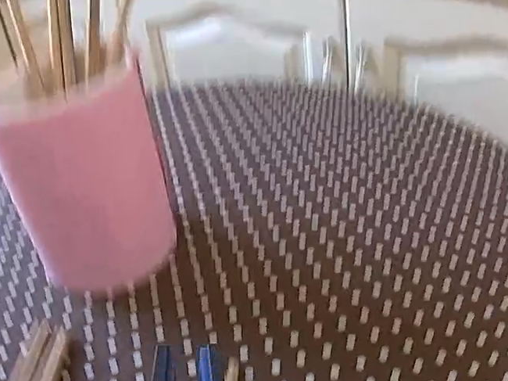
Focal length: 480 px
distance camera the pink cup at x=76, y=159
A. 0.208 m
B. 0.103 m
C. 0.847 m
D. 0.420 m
A.
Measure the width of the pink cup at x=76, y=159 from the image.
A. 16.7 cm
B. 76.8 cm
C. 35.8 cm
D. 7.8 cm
D.
